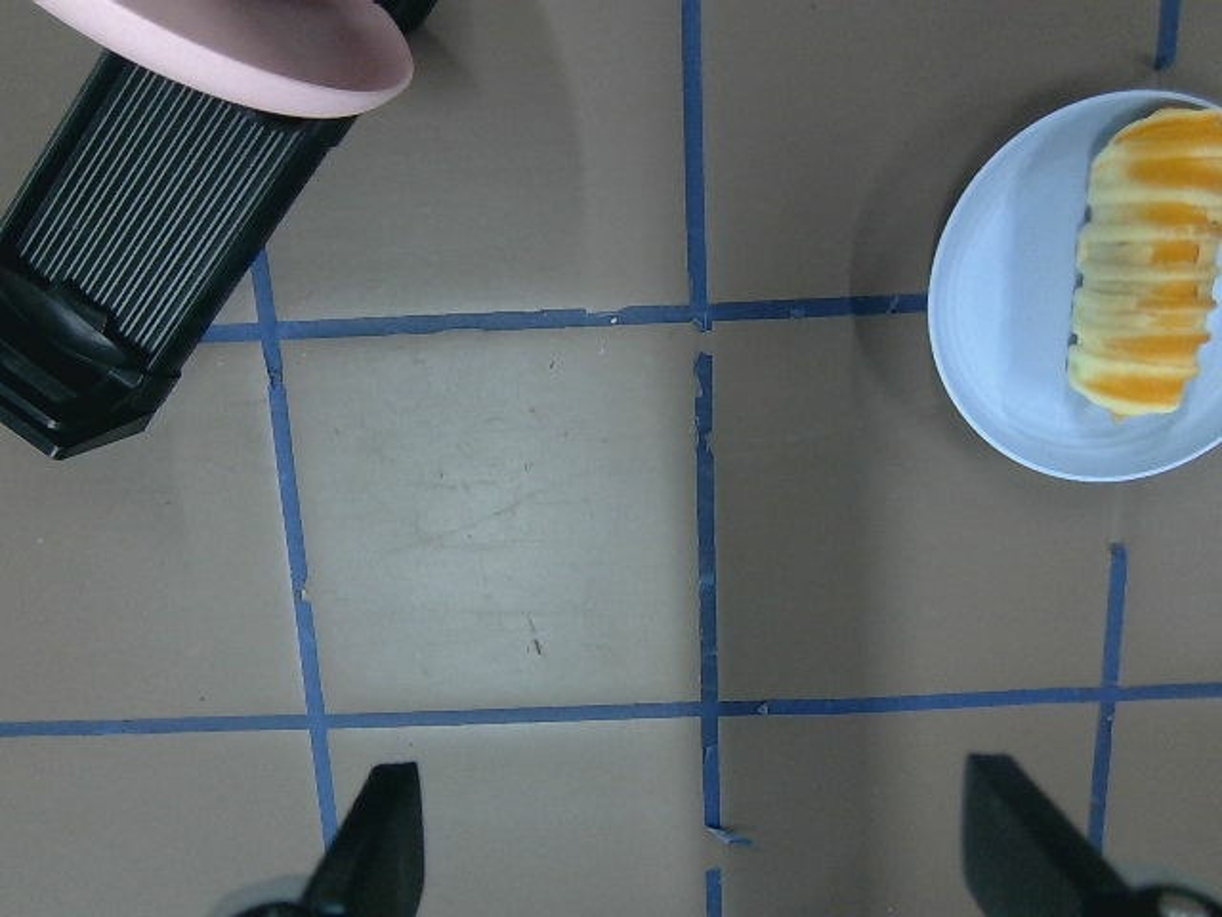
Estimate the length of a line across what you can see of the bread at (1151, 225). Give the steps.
Real size ≈ 15.0 cm
Edges: (1135, 415), (1161, 110)
Size in pixels = √((1161 − 1135)² + (415 − 110)²) = 306 px
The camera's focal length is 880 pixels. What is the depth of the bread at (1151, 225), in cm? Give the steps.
Distance from the camera = focal length × real size ÷ size in pixels = 880 × 15.0 ÷ 306 = 43.1 cm
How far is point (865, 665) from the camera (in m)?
0.53
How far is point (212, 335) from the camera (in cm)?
49.6
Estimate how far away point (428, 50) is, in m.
0.46
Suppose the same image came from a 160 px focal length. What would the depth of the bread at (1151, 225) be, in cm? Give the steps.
Distance from the camera = focal length × real size ÷ size in pixels = 160 × 15.0 ÷ 306 = 7.8 cm
